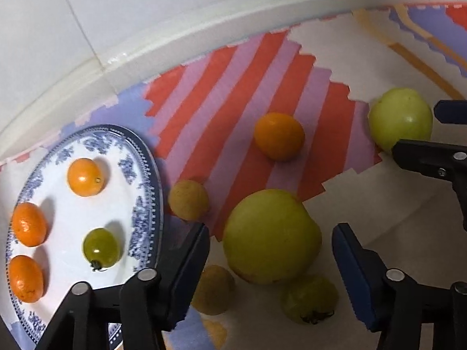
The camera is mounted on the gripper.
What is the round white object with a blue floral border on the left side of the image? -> A decorated plate
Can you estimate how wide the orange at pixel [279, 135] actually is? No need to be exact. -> 4 cm
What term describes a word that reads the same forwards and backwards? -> A palindrome
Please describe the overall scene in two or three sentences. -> Several round fruits in green, orange and brown rest on a colorful patterned surface with red and purple stripes. On the left, a white plate with a blue decorated rim holds three orange fruits and one green fruit. Black gripper parts are visible at the bottom and right edges, and a pale wall or ledge runs along the top.
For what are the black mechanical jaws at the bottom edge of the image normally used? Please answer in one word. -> Grasping
